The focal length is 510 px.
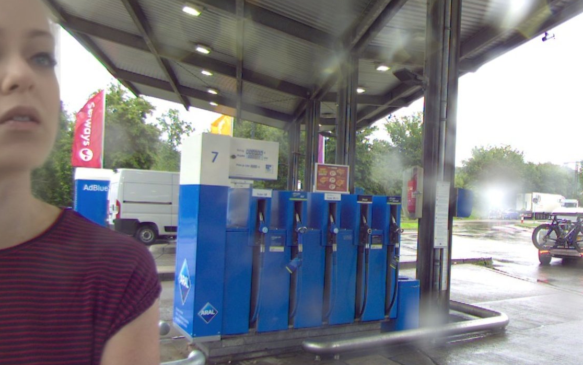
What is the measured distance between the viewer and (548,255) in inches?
472

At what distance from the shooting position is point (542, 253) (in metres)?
12.1

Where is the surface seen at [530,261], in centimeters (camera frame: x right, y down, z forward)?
(684, 198, 1243)

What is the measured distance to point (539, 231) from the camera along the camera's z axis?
1228 centimetres

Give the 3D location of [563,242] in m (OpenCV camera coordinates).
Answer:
(7.34, 1.44, 11.73)

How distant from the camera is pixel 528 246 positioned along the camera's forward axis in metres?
12.2

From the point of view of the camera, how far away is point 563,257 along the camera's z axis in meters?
11.7

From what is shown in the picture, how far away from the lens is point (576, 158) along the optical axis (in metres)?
72.7

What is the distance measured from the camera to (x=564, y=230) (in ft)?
39.3

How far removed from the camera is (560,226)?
12.3 meters

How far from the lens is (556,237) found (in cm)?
1197
